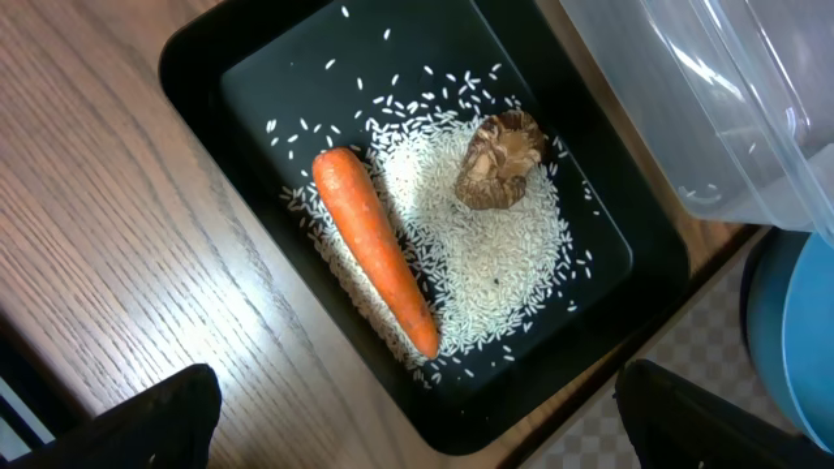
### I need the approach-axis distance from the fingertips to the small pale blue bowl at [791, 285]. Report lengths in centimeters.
approximately 14.0cm

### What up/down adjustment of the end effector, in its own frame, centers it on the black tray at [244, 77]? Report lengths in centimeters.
up by 4.7cm

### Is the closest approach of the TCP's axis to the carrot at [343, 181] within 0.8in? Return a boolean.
false

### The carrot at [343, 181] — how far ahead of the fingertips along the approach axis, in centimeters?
approximately 14.4cm

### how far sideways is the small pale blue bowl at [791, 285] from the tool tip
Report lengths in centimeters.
right by 22.1cm

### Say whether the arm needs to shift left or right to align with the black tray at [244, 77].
left

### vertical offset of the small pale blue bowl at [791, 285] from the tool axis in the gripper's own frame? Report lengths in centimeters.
down by 6.4cm

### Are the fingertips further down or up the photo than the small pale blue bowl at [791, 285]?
down

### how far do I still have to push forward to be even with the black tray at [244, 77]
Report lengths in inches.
approximately 7.5in

